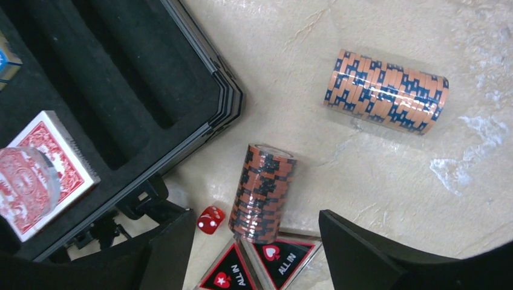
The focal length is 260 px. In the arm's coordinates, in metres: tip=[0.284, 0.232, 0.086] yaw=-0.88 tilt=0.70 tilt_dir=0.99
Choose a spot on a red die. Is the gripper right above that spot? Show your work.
Red die: at (210, 219)
Going straight down, the gripper lands at: (269, 196)
Offset right in the picture ≈ -0.054 m
Offset up in the picture ≈ -0.028 m
Picture right, in the arm's axes = (cos(yaw), sin(yaw)) = (cos(-0.88), sin(-0.88)) = (0.637, -0.771)
Picture up, in the arm's axes = (-sin(yaw), cos(yaw)) = (0.771, 0.637)
Move = offset right × picture right + offset up × picture up = -0.054 × (0.637, -0.771) + (-0.028) × (0.771, 0.637) = (-0.056, 0.024) m
New position = tip + move = (0.284, 0.232) + (-0.056, 0.024) = (0.228, 0.256) m
Distance to move = √((-0.056)² + 0.024²) = 0.061 m
Lined up (within 0.02 m)? 0.061 ≥ 0.02, so no
